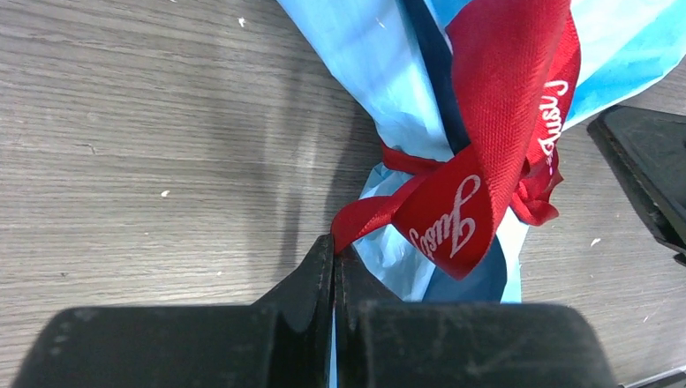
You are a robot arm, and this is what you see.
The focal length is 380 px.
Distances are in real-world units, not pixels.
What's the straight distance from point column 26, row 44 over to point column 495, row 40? That's roughly 138 millimetres.
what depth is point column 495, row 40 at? I'd estimate 84 millimetres.
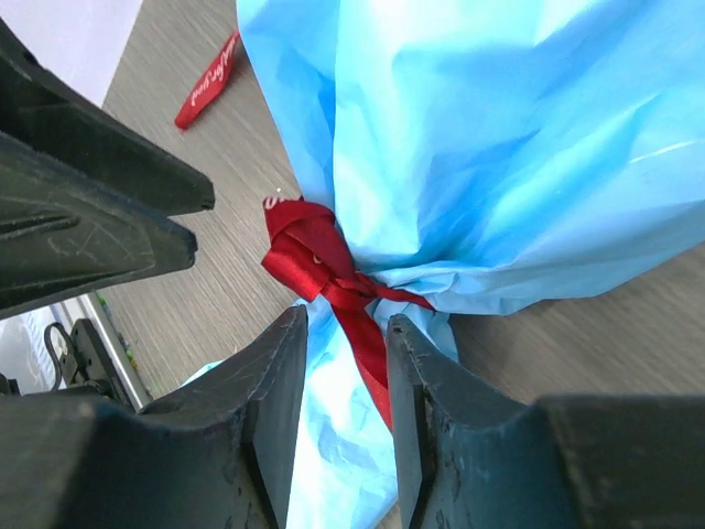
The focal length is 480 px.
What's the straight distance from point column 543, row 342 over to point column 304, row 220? That's roughly 118 millimetres.
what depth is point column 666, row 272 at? I'd estimate 184 millimetres.
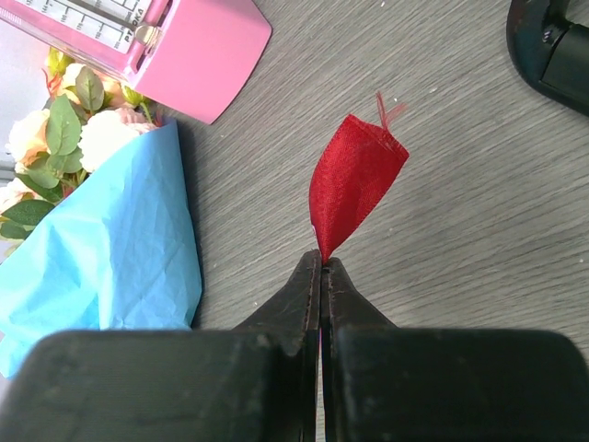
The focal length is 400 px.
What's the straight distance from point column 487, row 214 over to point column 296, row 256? That's roughly 122 millimetres.
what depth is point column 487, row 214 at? I'd estimate 177 millimetres.
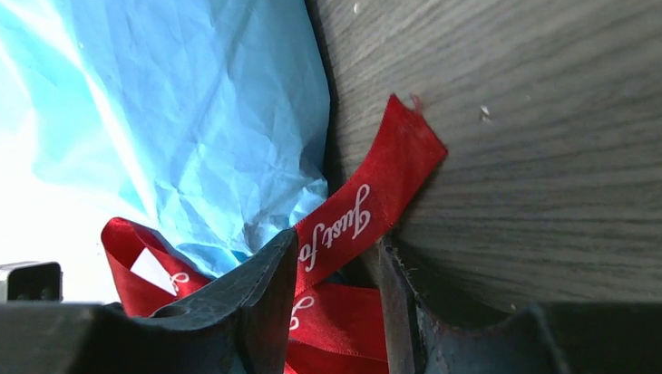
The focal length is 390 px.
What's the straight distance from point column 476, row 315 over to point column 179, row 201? That's roughly 102 millimetres.
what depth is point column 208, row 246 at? I'd estimate 159 millimetres.
